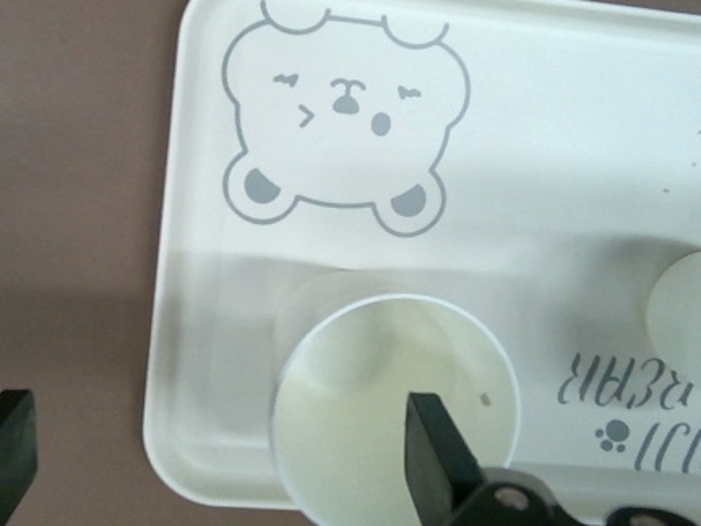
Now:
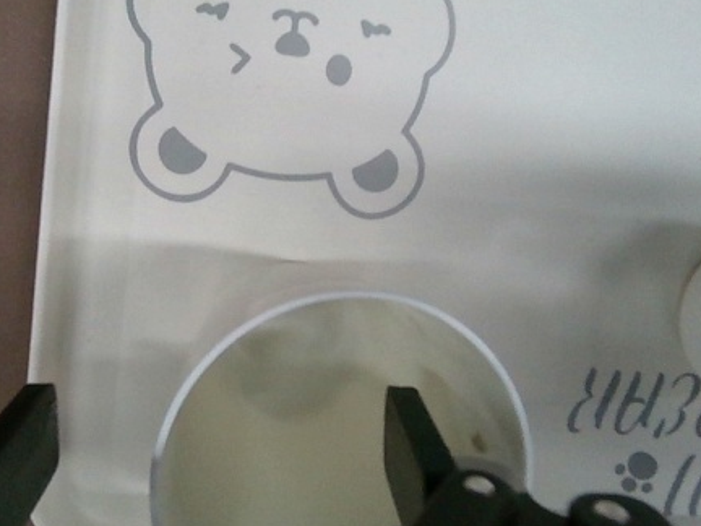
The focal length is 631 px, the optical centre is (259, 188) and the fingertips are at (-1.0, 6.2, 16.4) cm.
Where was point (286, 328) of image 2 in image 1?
[342, 320]
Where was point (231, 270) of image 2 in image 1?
[299, 276]
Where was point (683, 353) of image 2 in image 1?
[650, 342]
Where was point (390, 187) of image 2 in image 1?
[419, 213]
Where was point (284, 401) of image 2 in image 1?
[341, 375]
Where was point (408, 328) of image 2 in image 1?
[434, 319]
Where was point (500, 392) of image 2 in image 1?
[504, 373]
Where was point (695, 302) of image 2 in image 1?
[658, 303]
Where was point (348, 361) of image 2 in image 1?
[388, 342]
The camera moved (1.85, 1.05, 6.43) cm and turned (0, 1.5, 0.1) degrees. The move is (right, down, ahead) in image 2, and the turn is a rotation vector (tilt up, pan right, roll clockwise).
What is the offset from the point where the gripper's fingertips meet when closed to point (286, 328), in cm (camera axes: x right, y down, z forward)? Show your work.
Match in image 1: (342, 320)
Lens distortion: small
Without the rotation = (342, 320) rotated by (0, -1.5, -0.1) degrees = (325, 319)
Shift in x = 325 - 286 = 39 px
Pixels from centre = 325 - 259 = 66 px
Depth = (focal length * move right - pixels from centre * move ahead) / shift = (631 * 1.85 - 66 * 6.43) / 39 = (1167.35 - 424.38) / 39 = 742.97 / 39 = 19.1 cm
Right of the camera = (x - centre x) * depth / focal length = (286 - 259) * 19.1 / 631 = 0.8 cm
Down from the camera = (y - centre y) * depth / focal length = (328 - 188) * 19.1 / 631 = 4.2 cm
From the fingertips = (right, down, depth) - fingertips = (0.8, 4.2, 19.1) - (-1.0, 6.2, 16.4) = (1.8, -2.0, 2.7) cm
Would closing now pinch that exact spot? no
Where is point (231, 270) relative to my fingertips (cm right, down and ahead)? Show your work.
Match in image 1: (299, 276)
Lens distortion: small
Without the rotation = (299, 276) rotated by (0, -1.5, -0.1) degrees = (283, 276)
Shift in x = 283 - 231 = 52 px
Pixels from centre = 283 - 259 = 24 px
Depth = (focal length * move right - pixels from centre * move ahead) / shift = (631 * 1.85 - 24 * 6.43) / 52 = (1167.35 - 154.32) / 52 = 1013.03 / 52 = 19.5 cm
Right of the camera = (x - centre x) * depth / focal length = (231 - 259) * 19.5 / 631 = -0.9 cm
Down from the camera = (y - centre y) * depth / focal length = (270 - 188) * 19.5 / 631 = 2.5 cm
From the fingertips = (right, down, depth) - fingertips = (-0.9, 2.5, 19.5) - (-1.0, 6.2, 16.4) = (0.1, -3.7, 3.1) cm
Would closing now pinch that exact spot? no
